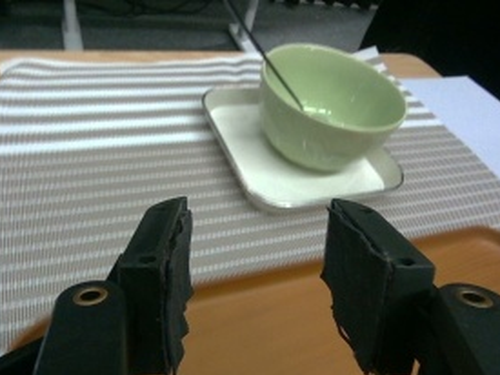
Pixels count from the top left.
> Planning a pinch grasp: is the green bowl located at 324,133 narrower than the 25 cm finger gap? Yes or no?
Yes
